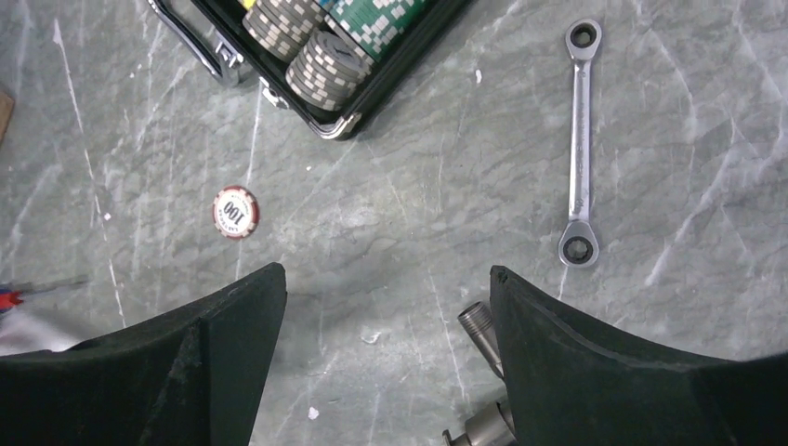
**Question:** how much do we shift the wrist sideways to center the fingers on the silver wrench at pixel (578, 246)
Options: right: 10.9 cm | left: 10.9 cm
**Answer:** right: 10.9 cm

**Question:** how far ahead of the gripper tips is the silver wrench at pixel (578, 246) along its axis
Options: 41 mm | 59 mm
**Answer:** 59 mm

